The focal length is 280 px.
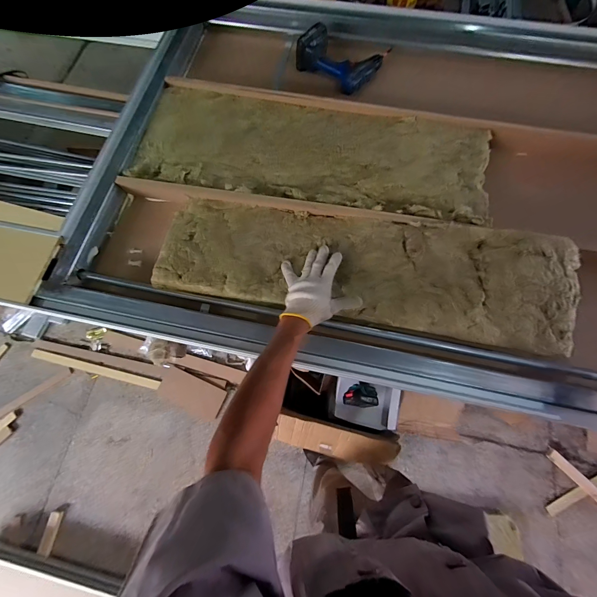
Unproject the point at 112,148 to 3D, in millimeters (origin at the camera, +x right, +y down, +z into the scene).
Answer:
(-475, -383, 704)

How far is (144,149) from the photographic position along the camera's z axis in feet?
2.380

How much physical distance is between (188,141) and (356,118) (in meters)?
0.449

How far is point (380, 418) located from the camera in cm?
100.9

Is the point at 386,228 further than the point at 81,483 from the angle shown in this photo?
No

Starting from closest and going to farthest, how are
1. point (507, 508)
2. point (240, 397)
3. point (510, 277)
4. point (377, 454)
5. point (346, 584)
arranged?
point (346, 584)
point (240, 397)
point (510, 277)
point (377, 454)
point (507, 508)

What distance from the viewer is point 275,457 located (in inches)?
51.94

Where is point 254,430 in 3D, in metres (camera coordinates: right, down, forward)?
(-0.056, 0.170, 0.354)

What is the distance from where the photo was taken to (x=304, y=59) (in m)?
0.827

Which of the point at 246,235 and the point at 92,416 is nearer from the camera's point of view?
the point at 246,235

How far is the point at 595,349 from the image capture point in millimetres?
995

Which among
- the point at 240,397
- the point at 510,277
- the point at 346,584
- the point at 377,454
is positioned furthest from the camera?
the point at 377,454

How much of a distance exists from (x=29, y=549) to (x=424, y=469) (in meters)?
1.884

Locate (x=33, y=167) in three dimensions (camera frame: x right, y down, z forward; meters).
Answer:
(-1.593, -0.788, 1.659)

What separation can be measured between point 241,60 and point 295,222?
675 mm

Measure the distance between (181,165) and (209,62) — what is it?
475 millimetres

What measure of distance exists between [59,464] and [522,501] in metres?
2.266

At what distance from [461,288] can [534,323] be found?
0.155 m

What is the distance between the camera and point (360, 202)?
2.162 ft

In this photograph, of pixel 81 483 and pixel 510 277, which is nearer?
pixel 510 277

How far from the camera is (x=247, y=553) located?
209 mm

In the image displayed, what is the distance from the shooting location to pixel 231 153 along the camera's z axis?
28.00 inches

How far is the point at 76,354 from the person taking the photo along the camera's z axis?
1550 mm
